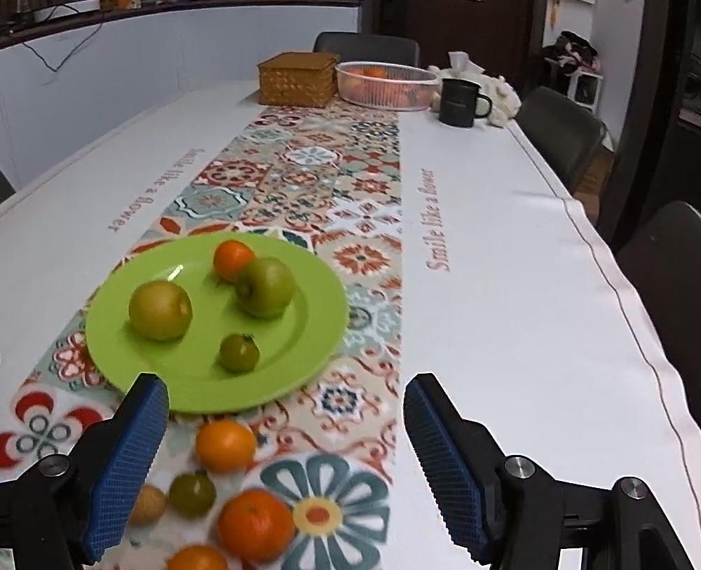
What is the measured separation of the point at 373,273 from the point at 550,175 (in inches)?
19.18

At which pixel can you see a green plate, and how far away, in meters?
[315,335], 0.336 meters

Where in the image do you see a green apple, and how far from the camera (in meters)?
[264, 286], 0.335 meters

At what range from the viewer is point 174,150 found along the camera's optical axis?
67.3 centimetres

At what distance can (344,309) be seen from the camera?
1.164 feet

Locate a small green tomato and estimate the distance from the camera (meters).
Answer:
[238, 353], 0.298 meters

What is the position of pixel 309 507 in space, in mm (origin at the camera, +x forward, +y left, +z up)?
(239, 21, -136)

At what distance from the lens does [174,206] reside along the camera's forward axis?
0.513 meters

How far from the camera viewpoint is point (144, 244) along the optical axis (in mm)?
441

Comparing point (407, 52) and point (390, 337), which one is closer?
point (390, 337)

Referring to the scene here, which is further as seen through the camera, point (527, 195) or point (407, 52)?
point (407, 52)

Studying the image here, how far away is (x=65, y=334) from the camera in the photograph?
0.322 metres

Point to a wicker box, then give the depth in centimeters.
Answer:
(298, 79), 88.4 centimeters

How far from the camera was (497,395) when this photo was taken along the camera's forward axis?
0.322 metres

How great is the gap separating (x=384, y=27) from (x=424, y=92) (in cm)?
150.7

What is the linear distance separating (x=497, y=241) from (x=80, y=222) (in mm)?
524

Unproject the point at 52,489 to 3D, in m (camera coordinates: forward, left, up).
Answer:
(0.061, 0.055, -0.040)

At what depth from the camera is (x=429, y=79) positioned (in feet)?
3.339

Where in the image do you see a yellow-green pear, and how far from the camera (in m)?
(159, 310), 0.295 m

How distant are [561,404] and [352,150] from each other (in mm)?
536

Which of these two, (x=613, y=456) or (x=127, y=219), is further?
(x=127, y=219)

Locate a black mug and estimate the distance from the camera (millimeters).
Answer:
(463, 102), 858 millimeters

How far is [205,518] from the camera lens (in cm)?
22.2
